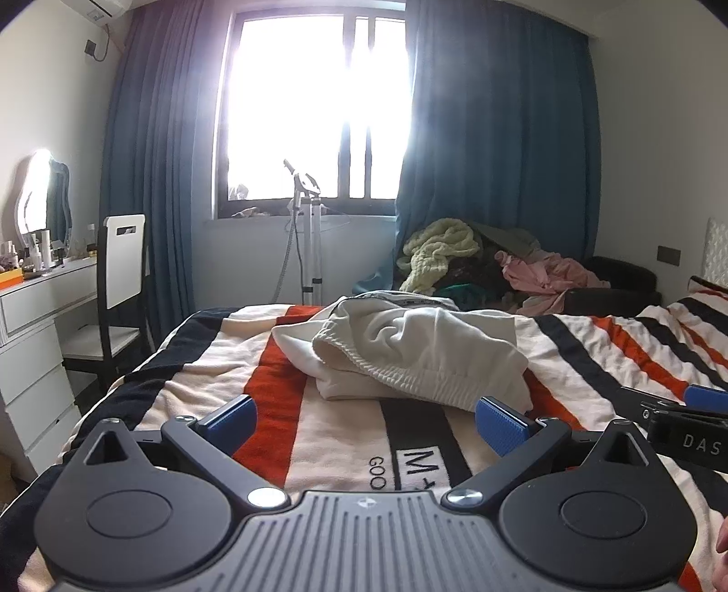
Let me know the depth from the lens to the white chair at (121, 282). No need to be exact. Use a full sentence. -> From the lens, the white chair at (121, 282) is about 115cm away.
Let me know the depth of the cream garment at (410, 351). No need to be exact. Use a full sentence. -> From the lens, the cream garment at (410, 351) is about 51cm away.
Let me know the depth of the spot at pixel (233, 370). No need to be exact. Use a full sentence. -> From the lens, the spot at pixel (233, 370) is about 54cm away.
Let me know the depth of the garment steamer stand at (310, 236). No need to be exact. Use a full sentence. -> From the lens, the garment steamer stand at (310, 236) is about 178cm away.
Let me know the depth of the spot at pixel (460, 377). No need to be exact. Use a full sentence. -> From the lens, the spot at pixel (460, 377) is about 46cm away.
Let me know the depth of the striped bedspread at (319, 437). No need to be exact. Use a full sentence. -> From the lens, the striped bedspread at (319, 437) is about 41cm away.
